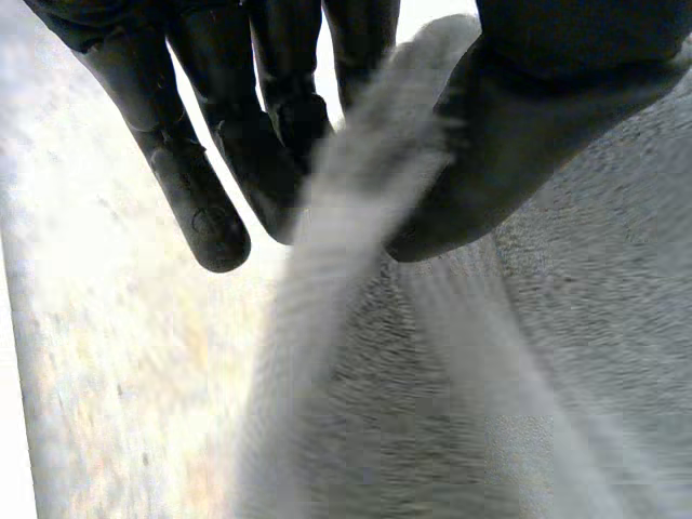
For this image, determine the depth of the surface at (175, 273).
619 millimeters
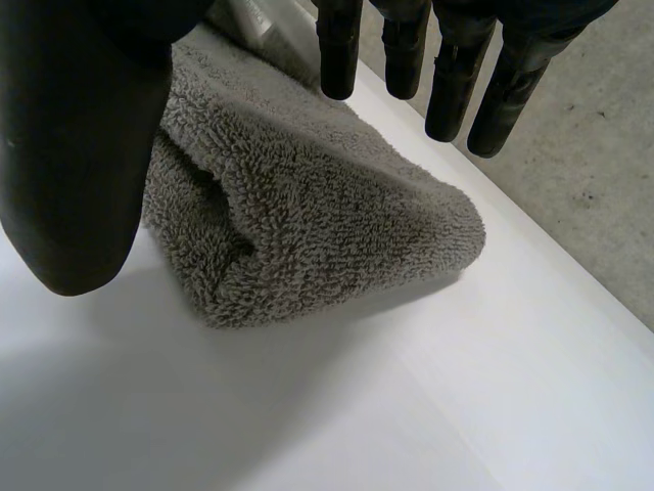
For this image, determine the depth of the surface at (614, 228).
564 millimeters
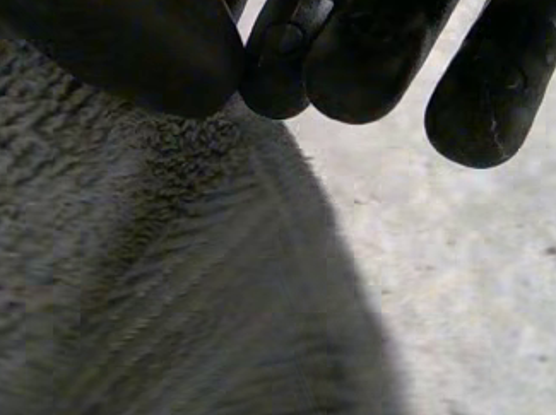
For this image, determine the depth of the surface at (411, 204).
656 millimeters
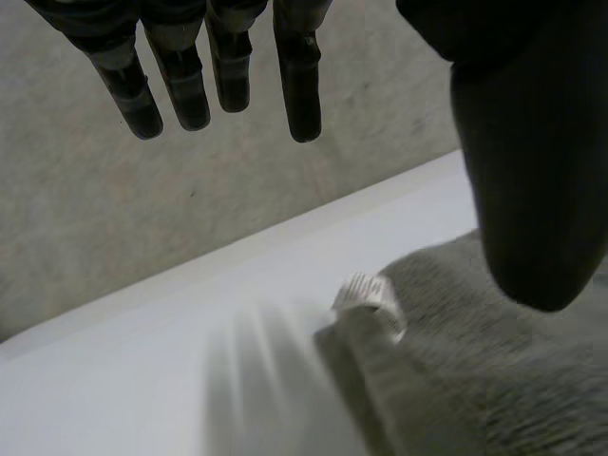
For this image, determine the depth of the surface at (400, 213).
522 millimeters
